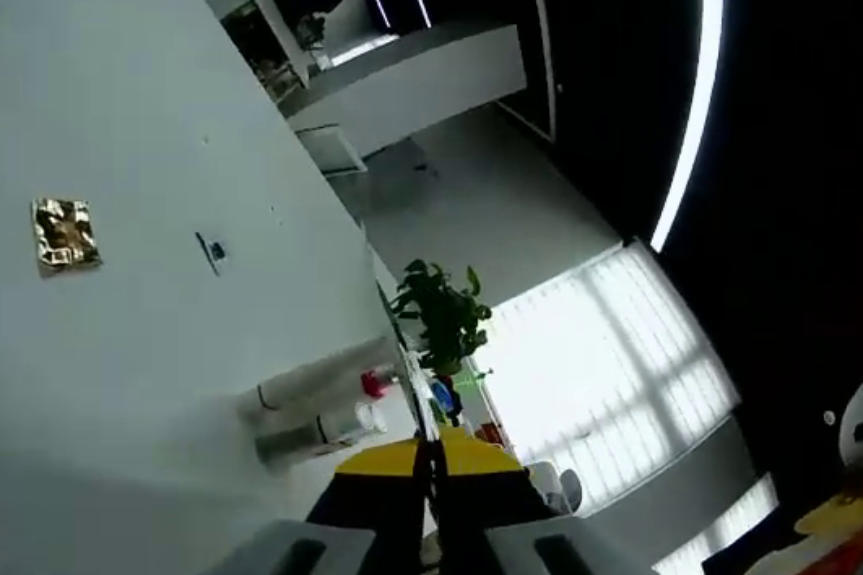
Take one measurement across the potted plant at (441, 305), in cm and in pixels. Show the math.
Physical span ~ 35.6 cm
Edge pixels: (416, 259), (468, 355)
Span in pixels = sqrt((468 - 416)**2 + (355 - 259)**2) = 109 px
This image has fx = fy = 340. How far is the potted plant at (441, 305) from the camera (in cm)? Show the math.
Distance = focal length * physical span / span in pixels = 340 * 35.6 / 109 = 111.0 cm
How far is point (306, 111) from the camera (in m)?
2.504
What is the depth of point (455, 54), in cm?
249.5
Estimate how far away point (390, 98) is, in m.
2.690
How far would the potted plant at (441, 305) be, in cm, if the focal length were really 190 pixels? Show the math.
Distance = focal length * physical span / span in pixels = 190 * 35.6 / 109 = 62.1 cm
